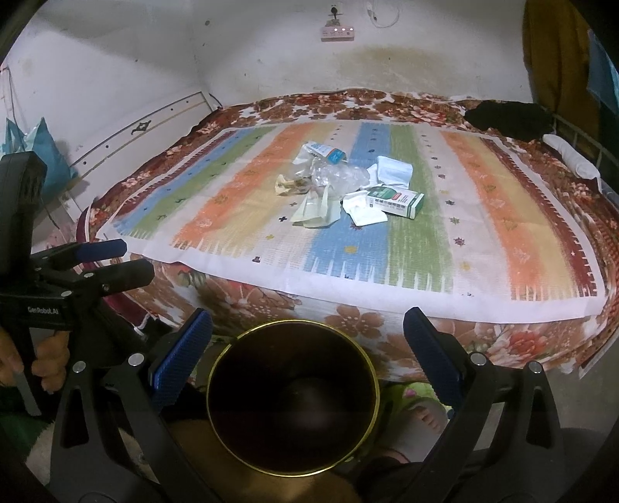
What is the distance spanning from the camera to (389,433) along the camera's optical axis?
0.35 meters

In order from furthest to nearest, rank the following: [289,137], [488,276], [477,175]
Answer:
[289,137] > [477,175] > [488,276]

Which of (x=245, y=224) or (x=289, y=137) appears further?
(x=289, y=137)

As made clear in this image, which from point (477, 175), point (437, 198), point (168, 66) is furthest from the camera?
point (168, 66)

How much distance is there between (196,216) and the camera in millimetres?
516

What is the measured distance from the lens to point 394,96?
3.360 ft

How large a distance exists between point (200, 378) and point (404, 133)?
1018 mm

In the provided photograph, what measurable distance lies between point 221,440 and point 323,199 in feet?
1.44

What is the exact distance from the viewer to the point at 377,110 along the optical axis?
97.9cm

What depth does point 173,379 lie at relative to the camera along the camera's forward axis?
67mm

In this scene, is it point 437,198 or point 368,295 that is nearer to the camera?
point 368,295

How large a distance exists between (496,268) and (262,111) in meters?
1.35

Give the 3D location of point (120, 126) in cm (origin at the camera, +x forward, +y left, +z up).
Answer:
(81.2, 94.5, 59.7)

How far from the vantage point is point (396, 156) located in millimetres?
615

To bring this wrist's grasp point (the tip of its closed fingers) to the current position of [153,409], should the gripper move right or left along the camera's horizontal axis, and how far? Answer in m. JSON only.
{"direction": "left", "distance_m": 0.044}

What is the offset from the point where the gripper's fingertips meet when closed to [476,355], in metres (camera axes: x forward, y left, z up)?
(-0.064, -0.062, -0.005)

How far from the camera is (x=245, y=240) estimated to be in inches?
16.61

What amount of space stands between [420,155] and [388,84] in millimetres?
761

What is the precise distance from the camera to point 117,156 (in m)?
0.82

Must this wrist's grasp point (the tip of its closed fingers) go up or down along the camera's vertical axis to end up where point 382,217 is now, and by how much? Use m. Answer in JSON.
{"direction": "up", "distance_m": 0.087}

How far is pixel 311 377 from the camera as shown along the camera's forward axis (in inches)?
18.98

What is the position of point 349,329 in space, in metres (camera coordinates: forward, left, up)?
(0.362, -0.068, -0.136)

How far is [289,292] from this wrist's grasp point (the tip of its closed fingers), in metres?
0.23

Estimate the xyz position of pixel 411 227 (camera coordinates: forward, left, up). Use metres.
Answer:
(0.392, -0.184, 0.031)

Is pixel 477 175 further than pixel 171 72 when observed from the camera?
No

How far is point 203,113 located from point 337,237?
1449mm

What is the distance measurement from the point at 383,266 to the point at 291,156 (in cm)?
50.5
